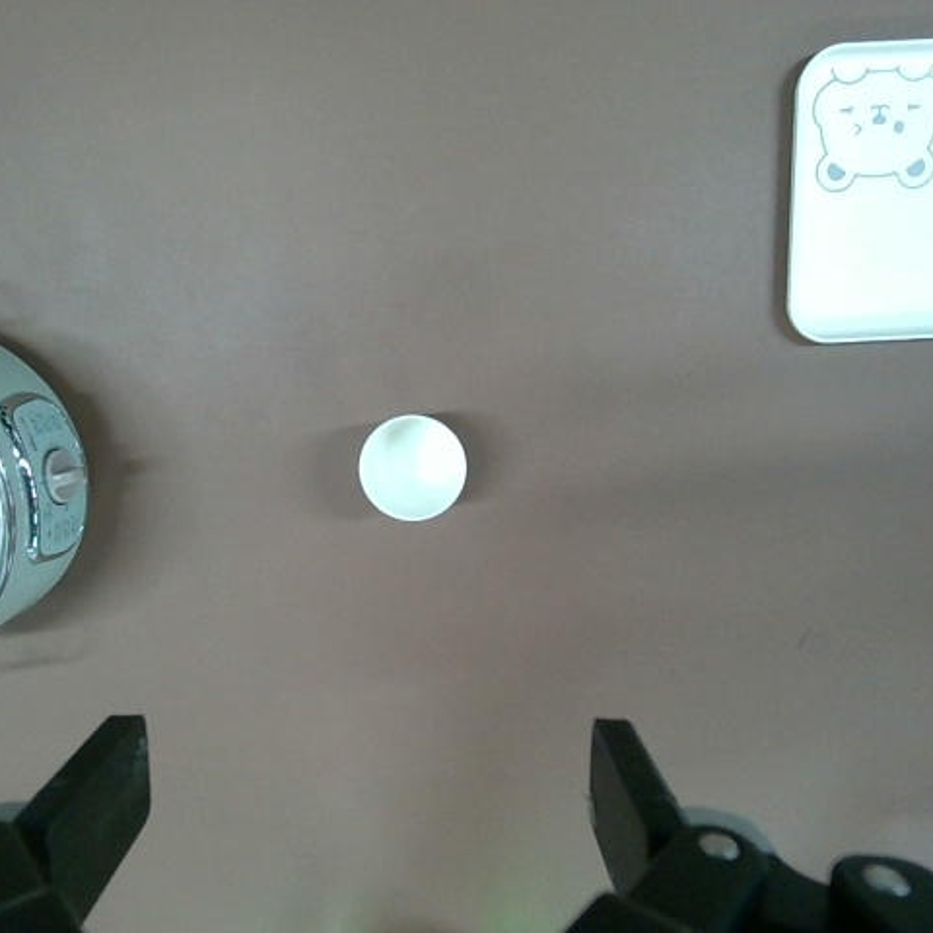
### how far left right up down to get on the white cup
A: right: 0.3 in / up: 1.4 in
B: right: 0.3 in / down: 1.4 in
A

### How far forward must the end effector still travel before its fingertips come level with the white cup?
A: 16.4 in
B: 10.6 in
C: 25.6 in
A

